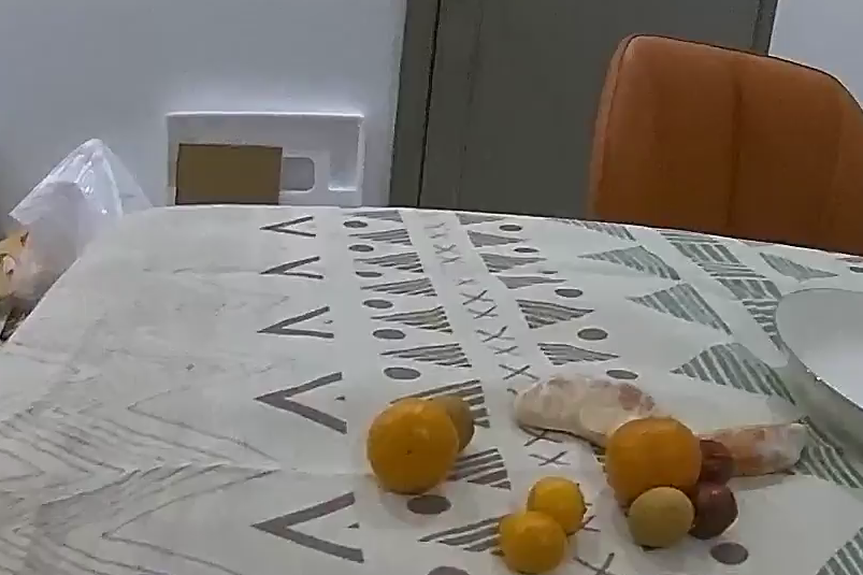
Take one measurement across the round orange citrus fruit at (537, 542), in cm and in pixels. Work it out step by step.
True size ≈ 2.6 cm
Edges: (499, 542), (565, 542)
Size in pixels = 565 - 499 = 66 px
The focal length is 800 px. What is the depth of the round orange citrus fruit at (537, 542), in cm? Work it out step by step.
Distance from the camera = focal length · true size / size in pixels = 800 · 2.6 / 66 = 31.5 cm
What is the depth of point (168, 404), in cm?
37.2
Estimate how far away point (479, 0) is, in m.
1.625
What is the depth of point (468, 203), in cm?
186.5
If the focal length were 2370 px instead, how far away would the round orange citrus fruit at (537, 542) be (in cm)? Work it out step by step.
Distance from the camera = focal length · true size / size in pixels = 2370 · 2.6 / 66 = 93.4 cm
